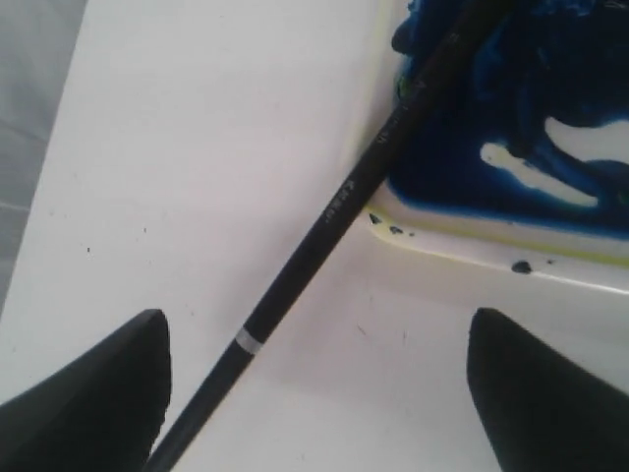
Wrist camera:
Input: my fingertips and the black brush handle located at column 482, row 17, less than 30 centimetres apart? Answer in JSON.
Output: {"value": true}
